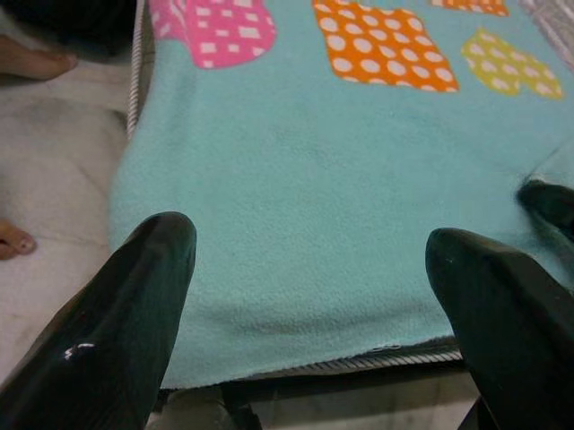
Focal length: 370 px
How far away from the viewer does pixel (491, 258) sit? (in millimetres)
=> I'd say 75mm.
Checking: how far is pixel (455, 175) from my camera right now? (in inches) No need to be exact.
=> Maybe 12in.
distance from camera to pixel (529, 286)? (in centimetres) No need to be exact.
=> Depth: 7cm.
